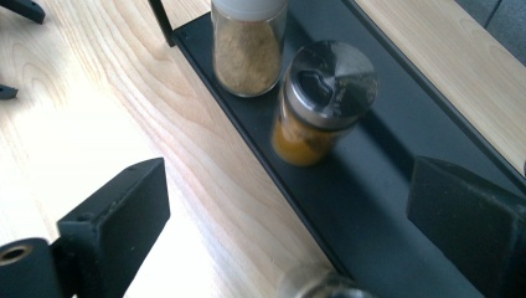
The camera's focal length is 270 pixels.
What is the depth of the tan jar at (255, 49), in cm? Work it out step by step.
Actual size: about 6.5 cm
Edge pixels: (212, 49), (282, 49)
Size in the image = 282 - 212 = 70 px
Distance = focal length * actual size / size in the image = 270 * 6.5 / 70 = 25.1 cm
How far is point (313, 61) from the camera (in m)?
0.177
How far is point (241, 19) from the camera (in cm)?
20.9
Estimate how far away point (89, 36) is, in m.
0.320
